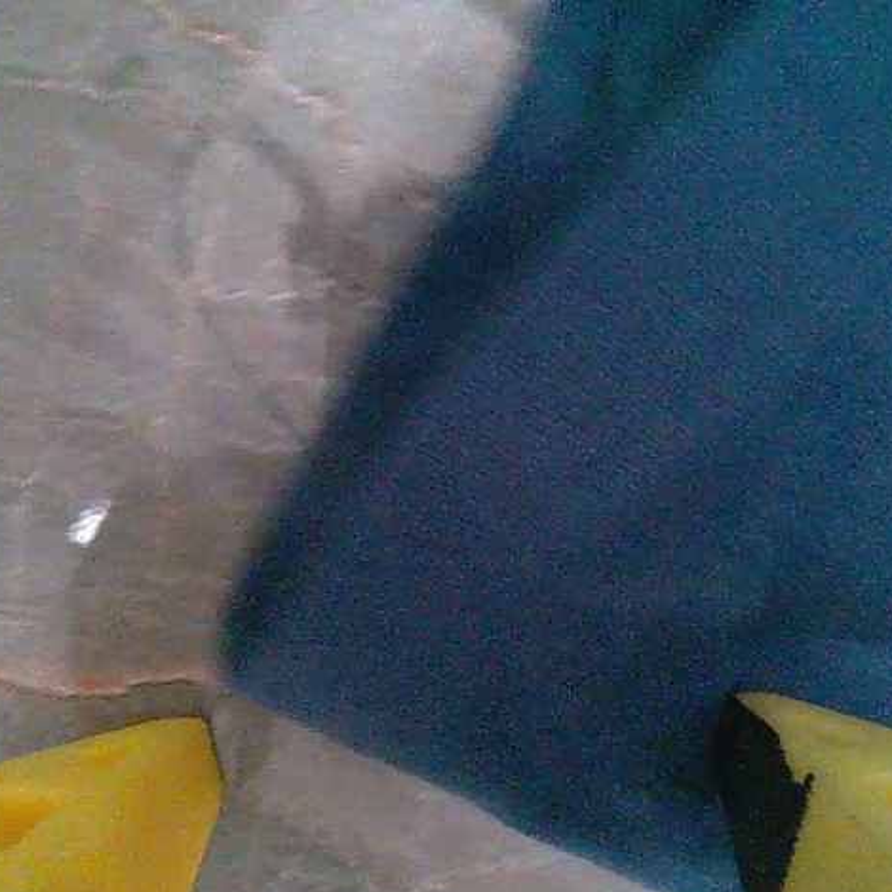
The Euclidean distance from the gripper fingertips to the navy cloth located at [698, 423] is 4.8 centimetres.
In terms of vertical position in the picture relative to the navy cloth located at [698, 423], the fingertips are further down.
